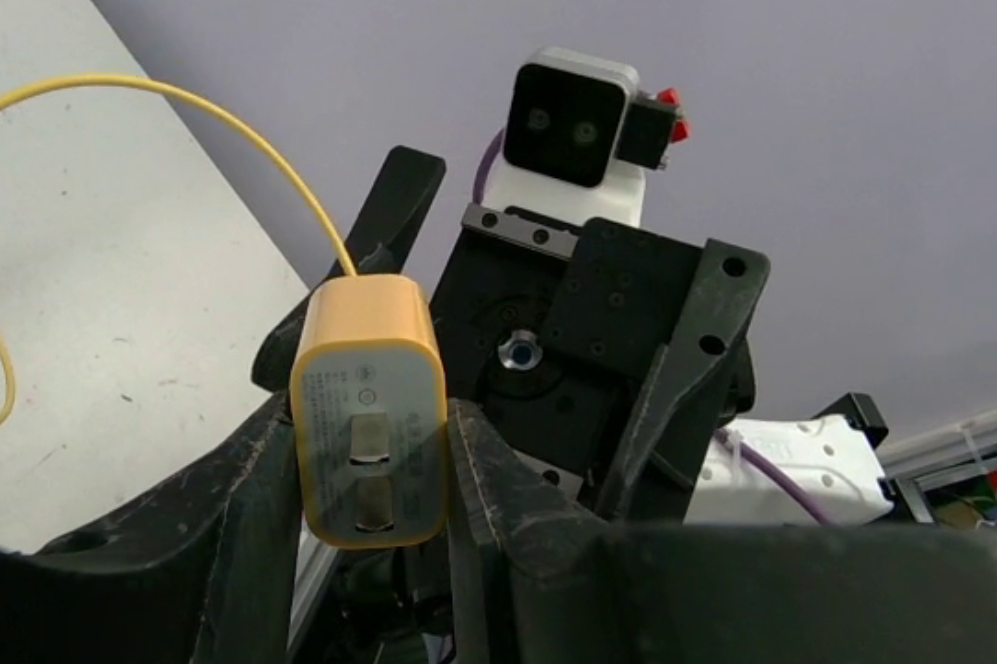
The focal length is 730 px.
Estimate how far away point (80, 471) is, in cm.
44.6
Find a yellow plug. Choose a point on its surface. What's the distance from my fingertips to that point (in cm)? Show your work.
Where the fingertips would meet: at (378, 414), depth ≈ 14.9 cm
Yellow plug: at (366, 376), depth ≈ 12.7 cm
Ahead = object depth − fingertip depth = 12.7 − 14.9 = -2.2 cm
Right of the fingertips ≈ -0.1 cm
Down from the fingertips ≈ -0.9 cm
Distance = √(ahead² + right² + down²) = √((-2.2)² + (-0.1)² + (-0.9)²) = 2.4 cm
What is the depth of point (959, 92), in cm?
56.3
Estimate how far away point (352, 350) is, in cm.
12.6
